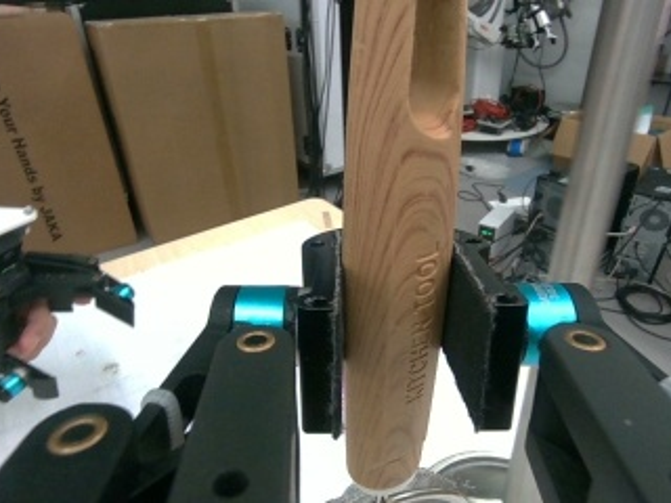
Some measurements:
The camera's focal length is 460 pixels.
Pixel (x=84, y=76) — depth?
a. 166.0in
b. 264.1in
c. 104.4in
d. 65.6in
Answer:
d.
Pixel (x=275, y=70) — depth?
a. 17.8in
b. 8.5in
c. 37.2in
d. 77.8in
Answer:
d.
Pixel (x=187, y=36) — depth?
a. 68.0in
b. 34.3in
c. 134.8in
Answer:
a.
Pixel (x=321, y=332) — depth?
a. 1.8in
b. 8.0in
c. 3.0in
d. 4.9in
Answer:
c.
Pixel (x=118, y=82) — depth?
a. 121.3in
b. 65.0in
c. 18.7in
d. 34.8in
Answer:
b.
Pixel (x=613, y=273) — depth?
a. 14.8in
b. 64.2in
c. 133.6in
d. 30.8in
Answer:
b.
